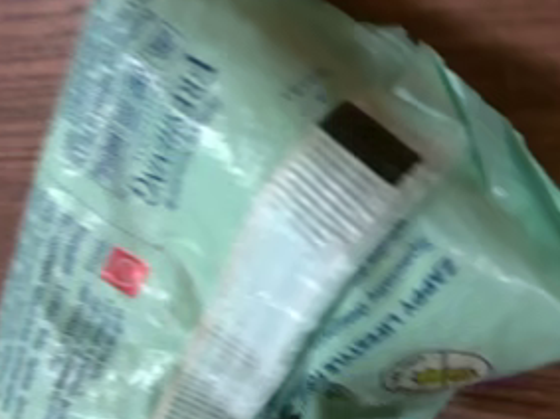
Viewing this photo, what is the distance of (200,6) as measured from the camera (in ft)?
0.26

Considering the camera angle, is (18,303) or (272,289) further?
(18,303)

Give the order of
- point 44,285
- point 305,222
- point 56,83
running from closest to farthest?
point 305,222
point 44,285
point 56,83

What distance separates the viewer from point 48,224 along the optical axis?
0.10m

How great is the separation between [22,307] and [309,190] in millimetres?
56

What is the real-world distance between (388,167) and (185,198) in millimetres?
26

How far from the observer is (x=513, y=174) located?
0.260 feet

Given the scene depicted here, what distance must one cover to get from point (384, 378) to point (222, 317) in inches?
0.89

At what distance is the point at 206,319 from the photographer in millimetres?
85

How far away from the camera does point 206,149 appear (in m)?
0.08

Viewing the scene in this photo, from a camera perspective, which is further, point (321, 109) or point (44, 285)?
point (44, 285)

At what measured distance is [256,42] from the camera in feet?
0.25

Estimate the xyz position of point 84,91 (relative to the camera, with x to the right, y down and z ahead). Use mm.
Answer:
(-25, -15, 87)

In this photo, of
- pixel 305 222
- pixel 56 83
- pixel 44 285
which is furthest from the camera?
pixel 56 83

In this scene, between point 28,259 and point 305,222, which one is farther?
point 28,259

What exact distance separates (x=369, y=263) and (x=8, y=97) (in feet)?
0.29

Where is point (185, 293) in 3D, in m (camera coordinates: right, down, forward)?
(-0.012, 0.011, 0.086)

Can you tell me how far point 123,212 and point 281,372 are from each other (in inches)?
1.18

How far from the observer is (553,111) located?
84 millimetres

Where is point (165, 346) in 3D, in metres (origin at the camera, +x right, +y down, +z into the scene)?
(-0.015, 0.019, 0.090)

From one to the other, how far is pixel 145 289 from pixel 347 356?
2.9 cm

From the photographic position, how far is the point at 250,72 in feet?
0.25

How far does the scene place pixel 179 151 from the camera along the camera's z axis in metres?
0.08
